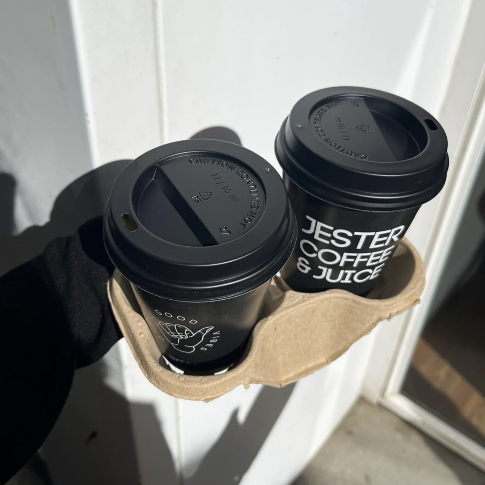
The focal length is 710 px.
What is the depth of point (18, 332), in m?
0.385
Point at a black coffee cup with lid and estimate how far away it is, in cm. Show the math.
Location: (199, 244)
Edge pixels: (197, 140), (202, 373)
Span in pixels = √((202 − 197)² + (373 − 140)²) = 233 px
Actual span ≈ 11.8 cm
Depth = focal length × actual span ÷ span in pixels = 710 × 11.8 ÷ 233 = 36.0 cm
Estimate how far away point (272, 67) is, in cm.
43.0
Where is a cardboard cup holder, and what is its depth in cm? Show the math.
Location: (280, 330)
Edge pixels: (137, 362), (418, 298)
Span in pixels = √((418 − 137)² + (362 − 298)²) = 288 px
Actual span ≈ 17.1 cm
Depth = focal length × actual span ÷ span in pixels = 710 × 17.1 ÷ 288 = 42.2 cm
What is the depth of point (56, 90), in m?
0.372
